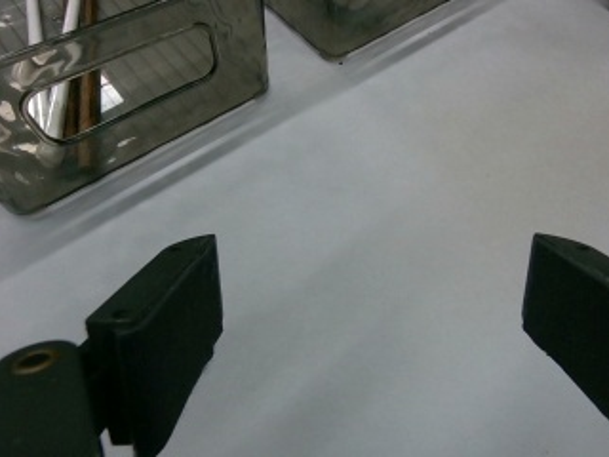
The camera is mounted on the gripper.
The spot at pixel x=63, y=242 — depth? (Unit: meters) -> 0.206 meters
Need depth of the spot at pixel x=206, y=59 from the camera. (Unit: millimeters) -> 259 millimeters
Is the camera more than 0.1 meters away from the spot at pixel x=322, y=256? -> yep
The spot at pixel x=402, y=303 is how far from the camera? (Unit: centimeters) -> 19.1 centimeters
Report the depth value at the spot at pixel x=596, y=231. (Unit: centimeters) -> 20.8 centimeters
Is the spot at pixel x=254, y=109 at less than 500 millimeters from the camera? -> yep
